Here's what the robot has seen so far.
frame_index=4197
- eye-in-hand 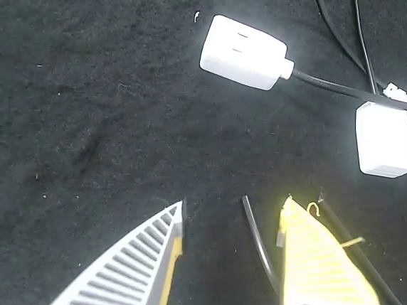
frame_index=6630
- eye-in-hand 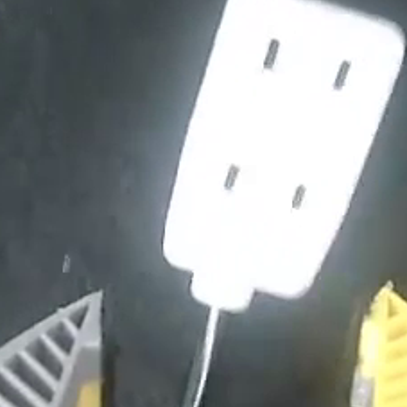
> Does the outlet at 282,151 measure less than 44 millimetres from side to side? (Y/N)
Y
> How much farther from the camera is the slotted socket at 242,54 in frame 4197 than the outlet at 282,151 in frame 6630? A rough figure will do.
45 millimetres
